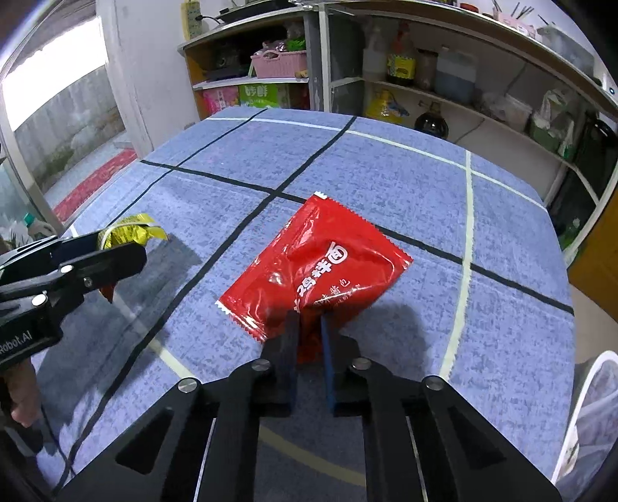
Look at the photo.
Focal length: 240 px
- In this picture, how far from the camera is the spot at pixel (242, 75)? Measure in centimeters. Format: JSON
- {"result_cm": 76.5}
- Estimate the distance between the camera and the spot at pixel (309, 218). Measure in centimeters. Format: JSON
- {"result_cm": 13.8}
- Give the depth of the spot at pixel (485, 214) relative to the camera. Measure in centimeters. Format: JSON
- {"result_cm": 17.7}
